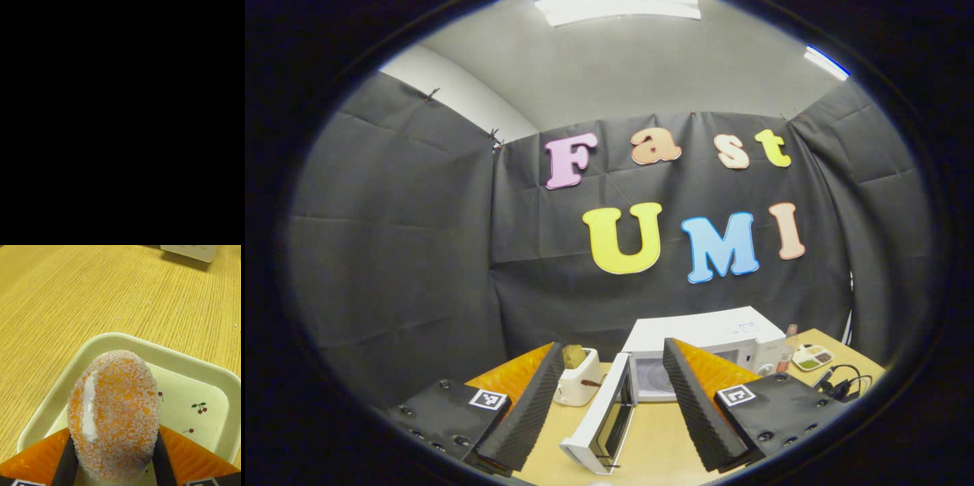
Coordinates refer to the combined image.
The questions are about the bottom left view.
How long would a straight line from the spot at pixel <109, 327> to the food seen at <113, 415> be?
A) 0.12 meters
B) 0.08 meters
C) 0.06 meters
A

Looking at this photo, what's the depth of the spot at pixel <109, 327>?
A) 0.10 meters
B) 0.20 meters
B

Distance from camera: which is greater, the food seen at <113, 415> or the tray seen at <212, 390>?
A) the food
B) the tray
B

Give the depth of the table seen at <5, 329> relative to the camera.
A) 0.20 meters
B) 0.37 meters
A

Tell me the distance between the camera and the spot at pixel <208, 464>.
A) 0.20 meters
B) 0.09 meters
B

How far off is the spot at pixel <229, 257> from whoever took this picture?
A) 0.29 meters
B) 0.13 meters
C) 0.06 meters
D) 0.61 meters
A

